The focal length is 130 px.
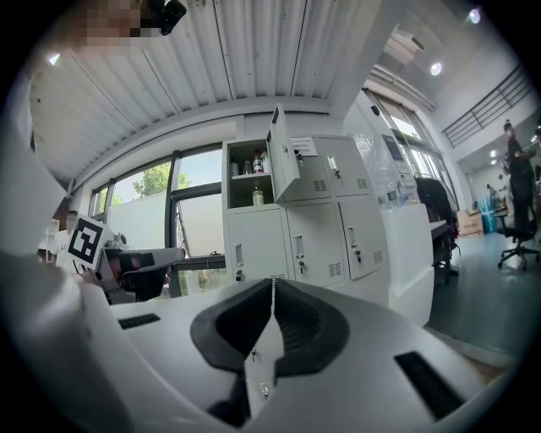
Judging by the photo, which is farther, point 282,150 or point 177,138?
point 177,138

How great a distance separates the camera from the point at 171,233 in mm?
1265

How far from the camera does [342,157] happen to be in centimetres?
71.2

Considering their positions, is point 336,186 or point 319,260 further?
point 336,186

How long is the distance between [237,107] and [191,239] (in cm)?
167.3

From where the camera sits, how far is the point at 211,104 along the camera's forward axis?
1183 mm

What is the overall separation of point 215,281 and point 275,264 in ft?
3.71

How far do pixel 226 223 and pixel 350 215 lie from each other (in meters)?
0.65

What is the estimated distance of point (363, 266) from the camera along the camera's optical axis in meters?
0.58

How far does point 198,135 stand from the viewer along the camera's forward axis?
1.33 metres

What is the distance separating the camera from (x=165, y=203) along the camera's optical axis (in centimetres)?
129.6

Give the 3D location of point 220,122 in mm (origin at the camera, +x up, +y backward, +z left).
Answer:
(1132, -1259, 632)

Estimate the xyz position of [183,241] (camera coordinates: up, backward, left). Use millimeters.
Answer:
(-315, -1421, 1136)

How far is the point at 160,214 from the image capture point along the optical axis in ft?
4.51

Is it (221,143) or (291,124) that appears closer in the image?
(291,124)

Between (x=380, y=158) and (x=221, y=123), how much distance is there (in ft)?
5.49

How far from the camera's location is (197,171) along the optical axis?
1517 millimetres
